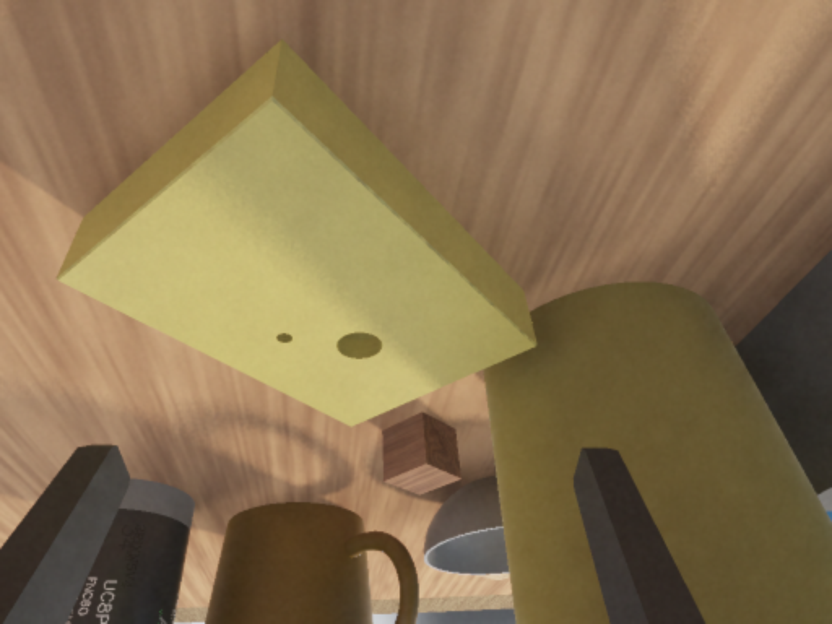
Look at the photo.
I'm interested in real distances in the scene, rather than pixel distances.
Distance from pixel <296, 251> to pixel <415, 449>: 5.1 inches
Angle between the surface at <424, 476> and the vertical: 90 degrees
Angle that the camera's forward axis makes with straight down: 52 degrees
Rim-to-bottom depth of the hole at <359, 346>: 0.3 inches
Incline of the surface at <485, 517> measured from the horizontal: 81 degrees
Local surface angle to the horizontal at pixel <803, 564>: 88 degrees
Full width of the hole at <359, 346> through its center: 0.5 inches
